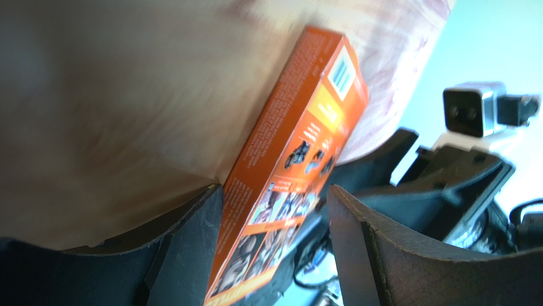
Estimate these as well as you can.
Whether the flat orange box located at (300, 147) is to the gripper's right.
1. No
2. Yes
2. Yes
